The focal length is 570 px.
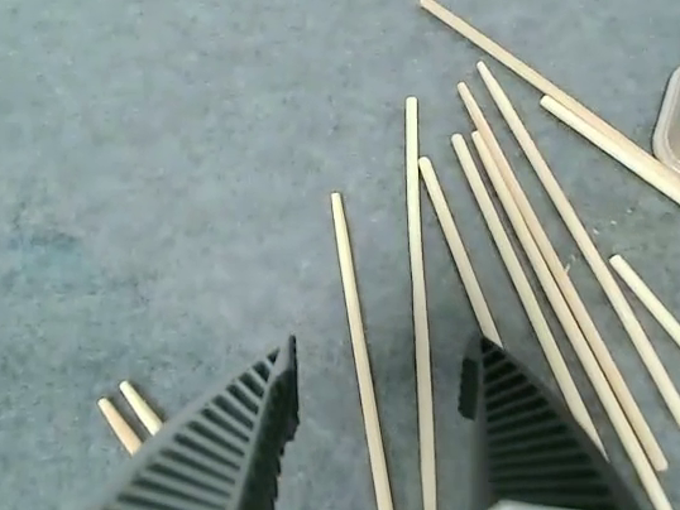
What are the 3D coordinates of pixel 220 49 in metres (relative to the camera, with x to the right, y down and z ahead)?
(-0.063, -0.109, 0.304)

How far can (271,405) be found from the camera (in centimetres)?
10.5

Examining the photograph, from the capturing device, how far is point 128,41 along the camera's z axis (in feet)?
1.010

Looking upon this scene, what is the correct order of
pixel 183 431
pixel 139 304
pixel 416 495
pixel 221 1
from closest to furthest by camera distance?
pixel 183 431 < pixel 416 495 < pixel 139 304 < pixel 221 1

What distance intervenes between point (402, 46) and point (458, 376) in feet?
0.573

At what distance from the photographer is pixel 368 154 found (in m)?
0.279

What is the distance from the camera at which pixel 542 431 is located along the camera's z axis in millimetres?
94

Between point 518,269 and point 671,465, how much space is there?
96mm

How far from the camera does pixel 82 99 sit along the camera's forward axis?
29.4cm

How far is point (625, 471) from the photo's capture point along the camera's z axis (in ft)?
0.732

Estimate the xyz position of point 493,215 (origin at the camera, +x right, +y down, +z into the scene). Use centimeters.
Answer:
(7.1, -1.8, 26.2)

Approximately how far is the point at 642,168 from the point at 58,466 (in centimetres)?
28.6

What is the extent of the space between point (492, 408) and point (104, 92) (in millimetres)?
268

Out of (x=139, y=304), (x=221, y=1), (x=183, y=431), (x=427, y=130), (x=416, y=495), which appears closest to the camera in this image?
(x=183, y=431)

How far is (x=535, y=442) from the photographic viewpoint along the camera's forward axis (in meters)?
0.092

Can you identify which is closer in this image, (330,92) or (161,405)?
(161,405)

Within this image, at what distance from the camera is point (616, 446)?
0.226 m

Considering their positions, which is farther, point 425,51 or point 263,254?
point 425,51

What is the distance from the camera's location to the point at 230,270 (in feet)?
0.845

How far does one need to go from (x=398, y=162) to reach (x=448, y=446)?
13.2cm

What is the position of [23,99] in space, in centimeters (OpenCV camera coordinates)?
(-16.2, -8.0, 29.5)

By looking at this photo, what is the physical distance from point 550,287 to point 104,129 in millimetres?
226
